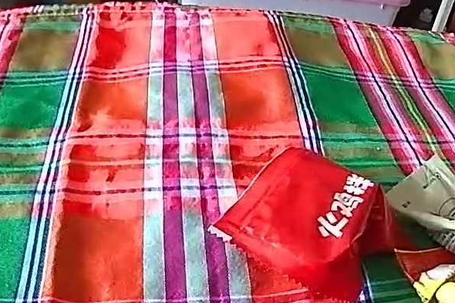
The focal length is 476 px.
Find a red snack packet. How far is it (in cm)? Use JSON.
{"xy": [308, 228], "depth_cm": 18.3}
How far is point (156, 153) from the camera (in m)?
0.23
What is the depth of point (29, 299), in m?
0.16
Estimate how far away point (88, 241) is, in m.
0.19
